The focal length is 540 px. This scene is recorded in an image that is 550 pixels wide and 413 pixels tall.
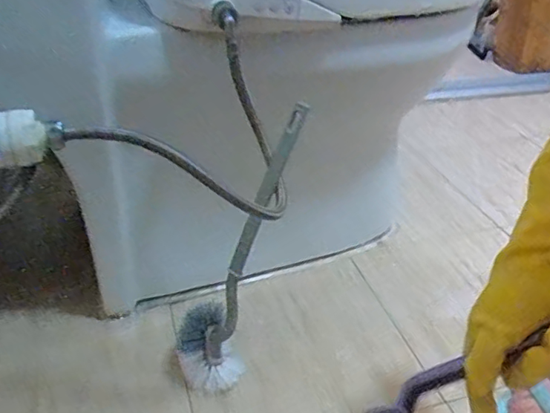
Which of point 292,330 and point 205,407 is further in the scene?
point 292,330

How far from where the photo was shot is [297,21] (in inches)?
22.75

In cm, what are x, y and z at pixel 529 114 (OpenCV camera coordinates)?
(70.3, -25.5, 148.7)

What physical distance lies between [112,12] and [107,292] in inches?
14.49

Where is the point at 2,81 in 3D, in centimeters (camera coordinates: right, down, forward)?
(-31.8, -14.6, 62.8)

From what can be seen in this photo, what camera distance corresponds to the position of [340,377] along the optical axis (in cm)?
68.5

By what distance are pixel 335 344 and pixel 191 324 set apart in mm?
201

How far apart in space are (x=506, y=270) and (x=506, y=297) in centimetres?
2.1

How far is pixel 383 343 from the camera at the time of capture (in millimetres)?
723

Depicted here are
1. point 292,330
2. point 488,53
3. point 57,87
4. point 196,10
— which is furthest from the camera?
point 488,53

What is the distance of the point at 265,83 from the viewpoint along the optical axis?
1.938 ft

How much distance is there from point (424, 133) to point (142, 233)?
0.967 meters

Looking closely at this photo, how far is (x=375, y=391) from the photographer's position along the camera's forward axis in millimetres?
663

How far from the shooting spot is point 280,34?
57.2 cm

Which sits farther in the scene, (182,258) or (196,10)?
(182,258)

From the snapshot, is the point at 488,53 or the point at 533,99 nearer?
the point at 533,99

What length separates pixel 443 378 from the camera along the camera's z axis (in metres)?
0.472

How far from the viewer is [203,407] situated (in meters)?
0.642

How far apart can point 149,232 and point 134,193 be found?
72mm

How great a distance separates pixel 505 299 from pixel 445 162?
1.091 m

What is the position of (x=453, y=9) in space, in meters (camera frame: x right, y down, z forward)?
(0.231, -0.254, 0.694)

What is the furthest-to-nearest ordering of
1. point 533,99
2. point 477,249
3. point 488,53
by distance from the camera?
point 488,53, point 533,99, point 477,249

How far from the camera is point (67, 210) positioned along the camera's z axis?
0.647 meters
